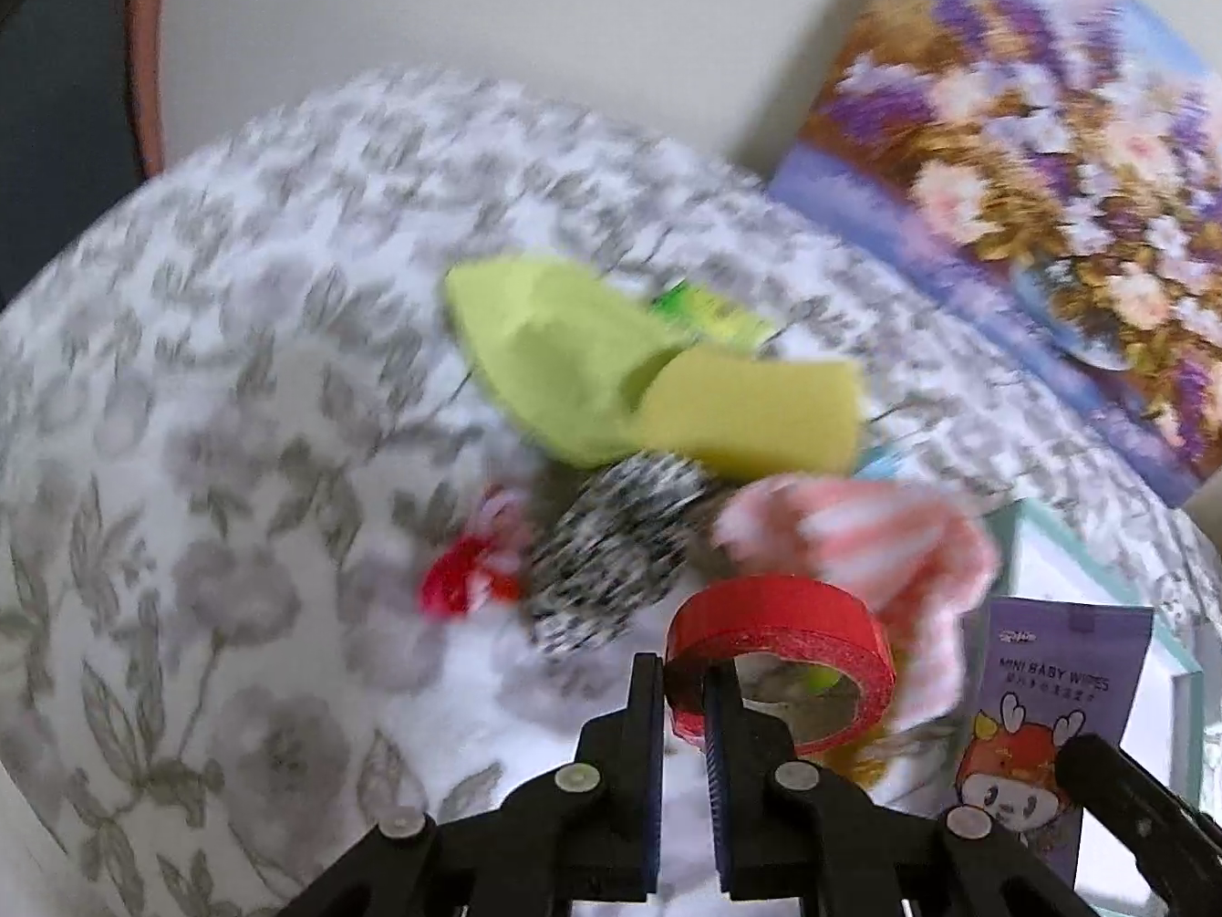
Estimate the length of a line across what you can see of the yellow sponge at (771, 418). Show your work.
Real size ≈ 9.9 cm
Endpoints: (639, 403), (859, 429)
Size in pixels = √((859 - 639)² + (429 - 403)²) = 222 px
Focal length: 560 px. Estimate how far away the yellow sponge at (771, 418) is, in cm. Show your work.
Depth = focal length × real size / size in pixels = 560 × 9.9 / 222 = 25.0 cm
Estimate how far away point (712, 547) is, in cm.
26.3
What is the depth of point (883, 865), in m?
0.060
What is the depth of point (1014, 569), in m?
0.283
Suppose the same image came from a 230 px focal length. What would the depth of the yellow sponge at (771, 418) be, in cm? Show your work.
Depth = focal length × real size / size in pixels = 230 × 9.9 / 222 = 10.3 cm
